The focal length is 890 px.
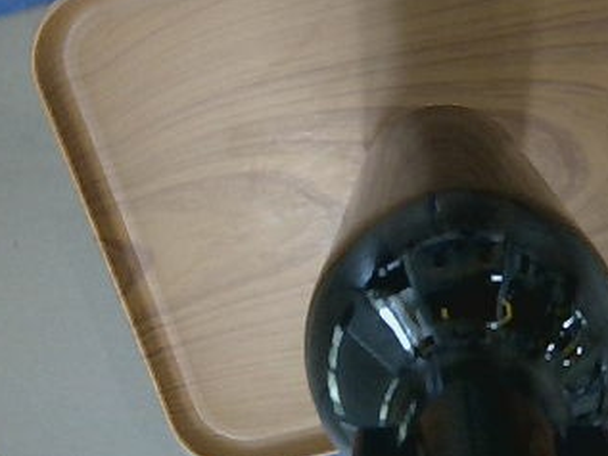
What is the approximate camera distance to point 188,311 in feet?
1.32

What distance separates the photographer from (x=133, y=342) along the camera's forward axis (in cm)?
41.3

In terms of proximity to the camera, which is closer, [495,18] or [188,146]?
[495,18]

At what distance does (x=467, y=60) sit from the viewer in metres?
0.35

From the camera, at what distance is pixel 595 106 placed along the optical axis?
0.35 meters

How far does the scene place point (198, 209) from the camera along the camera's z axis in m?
0.38

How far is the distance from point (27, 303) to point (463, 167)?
246 millimetres

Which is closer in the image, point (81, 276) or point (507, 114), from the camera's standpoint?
point (507, 114)

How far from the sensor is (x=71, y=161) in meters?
0.38

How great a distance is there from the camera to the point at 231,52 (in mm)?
359

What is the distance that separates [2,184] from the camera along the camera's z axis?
39.3cm

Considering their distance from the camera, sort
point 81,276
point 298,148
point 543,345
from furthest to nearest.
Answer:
point 81,276 > point 298,148 > point 543,345

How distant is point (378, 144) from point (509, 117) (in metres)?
0.06

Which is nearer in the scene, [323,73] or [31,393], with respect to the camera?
[323,73]

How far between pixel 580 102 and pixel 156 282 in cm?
19.7

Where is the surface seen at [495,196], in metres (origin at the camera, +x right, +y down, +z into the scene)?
(0.044, -0.007, 0.201)

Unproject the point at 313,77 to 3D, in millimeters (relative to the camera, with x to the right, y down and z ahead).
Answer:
(4, -61, 359)

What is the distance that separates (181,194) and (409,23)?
0.12 m

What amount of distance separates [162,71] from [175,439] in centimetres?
17.3

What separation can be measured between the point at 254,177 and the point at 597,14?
15.5cm

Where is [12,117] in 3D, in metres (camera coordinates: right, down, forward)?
(-0.119, -0.046, 0.381)

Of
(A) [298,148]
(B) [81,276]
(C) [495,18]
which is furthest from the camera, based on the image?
(B) [81,276]

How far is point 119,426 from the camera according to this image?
0.43m
